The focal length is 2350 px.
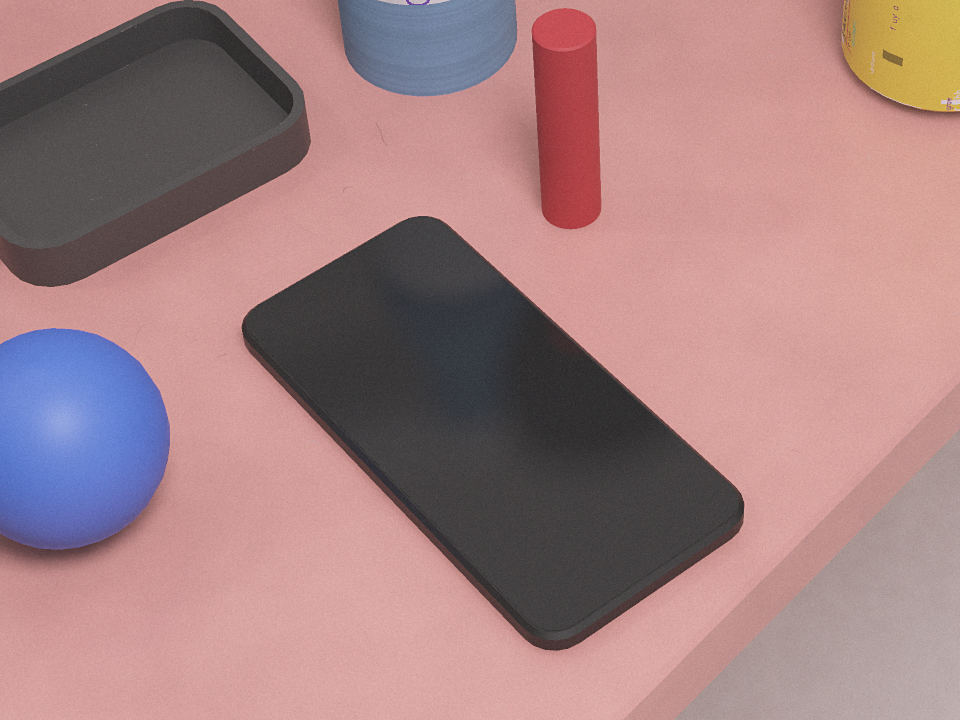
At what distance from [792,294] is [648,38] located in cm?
12.7

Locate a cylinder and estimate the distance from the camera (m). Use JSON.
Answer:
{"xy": [567, 117], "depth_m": 0.707}

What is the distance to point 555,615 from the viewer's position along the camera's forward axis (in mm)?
638

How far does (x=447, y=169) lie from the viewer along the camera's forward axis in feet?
2.510

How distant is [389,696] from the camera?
63.3 cm

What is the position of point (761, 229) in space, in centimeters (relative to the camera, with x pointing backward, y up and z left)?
(-73.9, 4.1, -8.9)

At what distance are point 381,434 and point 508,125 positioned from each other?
142mm

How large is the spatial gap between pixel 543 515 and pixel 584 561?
2.0cm

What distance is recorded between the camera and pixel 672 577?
0.650 meters

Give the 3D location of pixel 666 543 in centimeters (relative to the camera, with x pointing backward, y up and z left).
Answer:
(-65.1, -5.1, -5.2)

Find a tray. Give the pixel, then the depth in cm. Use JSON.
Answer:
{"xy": [138, 139], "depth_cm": 77.9}

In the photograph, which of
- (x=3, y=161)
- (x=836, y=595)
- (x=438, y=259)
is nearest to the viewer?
(x=438, y=259)

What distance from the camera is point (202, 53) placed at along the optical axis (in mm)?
805

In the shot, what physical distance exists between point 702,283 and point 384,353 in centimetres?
10.2

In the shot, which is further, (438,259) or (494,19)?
(494,19)

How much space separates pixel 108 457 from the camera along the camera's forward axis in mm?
635

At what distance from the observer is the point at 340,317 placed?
71.4cm

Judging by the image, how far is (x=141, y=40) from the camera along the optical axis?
80.1 centimetres

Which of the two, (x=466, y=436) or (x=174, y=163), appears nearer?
(x=466, y=436)
